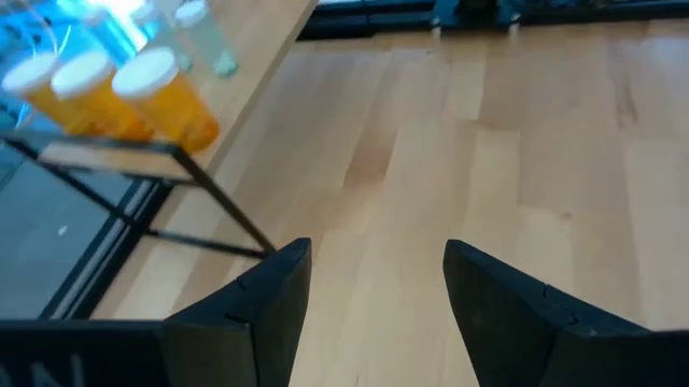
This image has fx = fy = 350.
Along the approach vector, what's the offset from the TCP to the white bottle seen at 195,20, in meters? 0.218m
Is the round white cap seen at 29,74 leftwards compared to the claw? Yes
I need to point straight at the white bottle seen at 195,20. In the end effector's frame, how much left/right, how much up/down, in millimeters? Left: 136mm, then up: 94mm
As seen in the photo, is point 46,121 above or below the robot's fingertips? Above
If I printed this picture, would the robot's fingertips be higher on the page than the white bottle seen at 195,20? No
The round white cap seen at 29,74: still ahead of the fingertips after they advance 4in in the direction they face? Yes
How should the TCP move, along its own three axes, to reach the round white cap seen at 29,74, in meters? Left: 0.263m, then up: 0.053m, then forward: 0.192m
